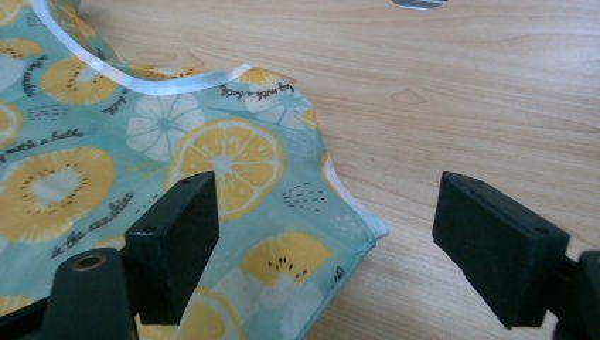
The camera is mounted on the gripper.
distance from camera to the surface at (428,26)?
approximately 0.207 m
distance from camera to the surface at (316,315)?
approximately 0.143 m
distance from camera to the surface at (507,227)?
approximately 0.068 m
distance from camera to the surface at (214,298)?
approximately 0.133 m
